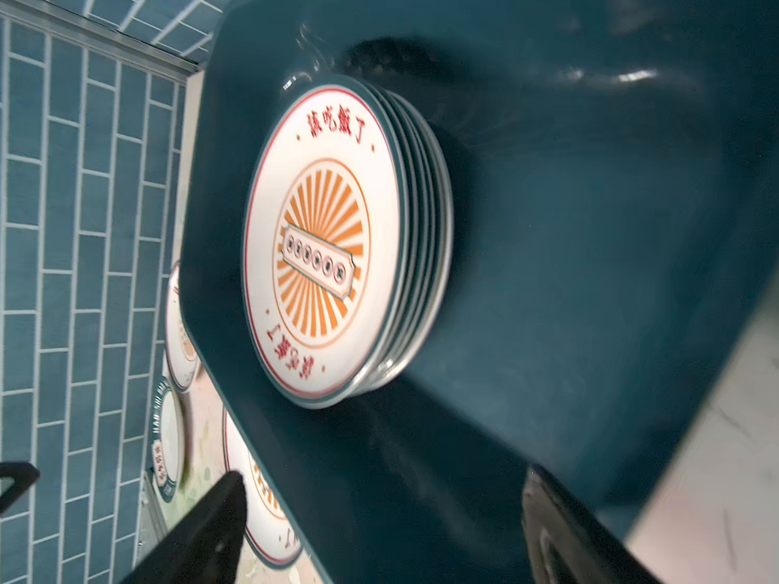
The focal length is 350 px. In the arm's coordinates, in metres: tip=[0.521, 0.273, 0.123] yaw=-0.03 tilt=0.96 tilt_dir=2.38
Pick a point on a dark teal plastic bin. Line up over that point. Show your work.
Dark teal plastic bin: pixel (637, 97)
Where the gripper would land: (531, 419)
Offset right in the picture ≈ 0.050 m
Offset up in the picture ≈ 0.121 m
Picture right, in the arm's axes = (cos(yaw), sin(yaw)) = (cos(-0.03), sin(-0.03)) = (1.000, -0.030)
Picture up, in the arm's axes = (-sin(yaw), cos(yaw)) = (0.030, 1.000)
Move = offset right * picture right + offset up * picture up = 0.050 * (1.000, -0.030) + 0.121 * (0.030, 1.000) = (0.054, 0.119) m
Target = tip + move = (0.521, 0.273) + (0.054, 0.119) = (0.575, 0.392) m
Distance to move = sqrt(0.054^2 + 0.119^2) = 0.131 m
Already lined up (within 0.02 m)? 0.131 >= 0.02, so no
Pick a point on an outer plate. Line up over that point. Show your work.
Outer plate: pixel (326, 184)
Where the gripper would land: (531, 419)
Offset right in the picture ≈ -0.097 m
Offset up in the picture ≈ 0.120 m
Picture right, in the arm's axes = (cos(yaw), sin(yaw)) = (cos(-0.03), sin(-0.03)) = (1.000, -0.030)
Picture up, in the arm's axes = (-sin(yaw), cos(yaw)) = (0.030, 1.000)
Move = offset right * picture right + offset up * picture up = -0.097 * (1.000, -0.030) + 0.120 * (0.030, 1.000) = (-0.093, 0.123) m
Target = tip + move = (0.521, 0.273) + (-0.093, 0.123) = (0.428, 0.396) m
Distance to move = sqrt((-0.093)^2 + 0.123^2) = 0.154 m
Already lined up (within 0.02 m)? 0.154 >= 0.02, so no
